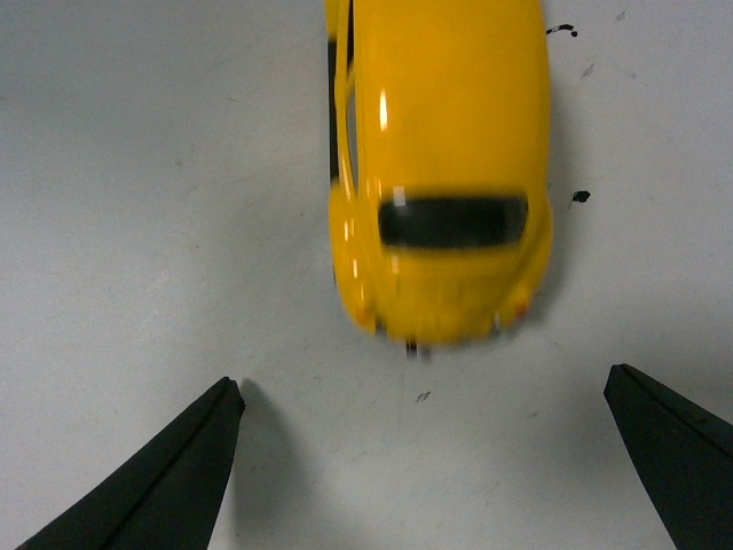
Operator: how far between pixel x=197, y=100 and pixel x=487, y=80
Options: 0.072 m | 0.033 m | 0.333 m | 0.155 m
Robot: 0.072 m
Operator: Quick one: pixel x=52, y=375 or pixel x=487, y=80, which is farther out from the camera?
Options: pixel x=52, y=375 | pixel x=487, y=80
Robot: pixel x=52, y=375
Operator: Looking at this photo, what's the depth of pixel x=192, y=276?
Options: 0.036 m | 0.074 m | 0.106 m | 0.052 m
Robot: 0.106 m
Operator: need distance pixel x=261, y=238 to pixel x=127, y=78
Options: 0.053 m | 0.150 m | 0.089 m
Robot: 0.053 m
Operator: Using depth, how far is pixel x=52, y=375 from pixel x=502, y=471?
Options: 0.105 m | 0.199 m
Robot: 0.105 m
